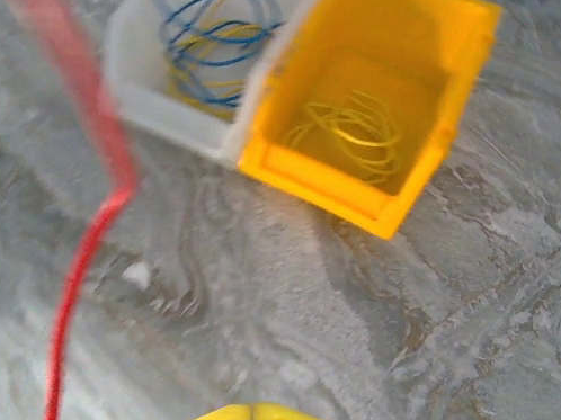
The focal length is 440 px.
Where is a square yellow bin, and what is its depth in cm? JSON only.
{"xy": [363, 100], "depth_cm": 36.8}
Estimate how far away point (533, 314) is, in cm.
30.8
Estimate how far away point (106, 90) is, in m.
0.332
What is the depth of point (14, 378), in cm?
29.4
